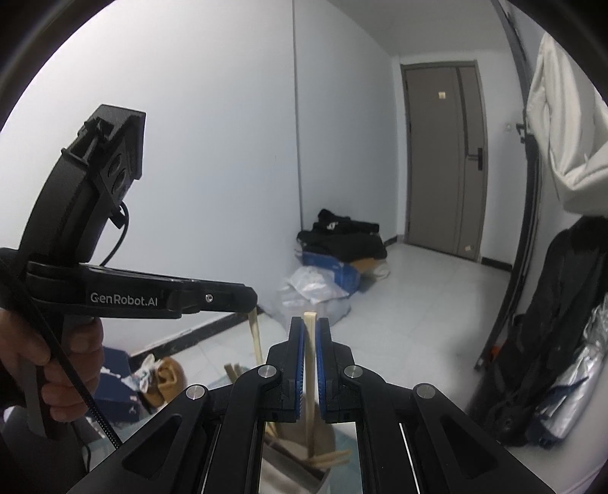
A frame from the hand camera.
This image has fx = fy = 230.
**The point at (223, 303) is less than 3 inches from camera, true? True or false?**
false

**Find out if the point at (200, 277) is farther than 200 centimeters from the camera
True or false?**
false

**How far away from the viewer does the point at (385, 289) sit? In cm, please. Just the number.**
155

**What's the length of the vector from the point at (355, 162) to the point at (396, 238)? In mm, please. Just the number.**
1131

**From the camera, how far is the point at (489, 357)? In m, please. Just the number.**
0.74

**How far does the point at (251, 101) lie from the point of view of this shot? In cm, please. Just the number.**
94

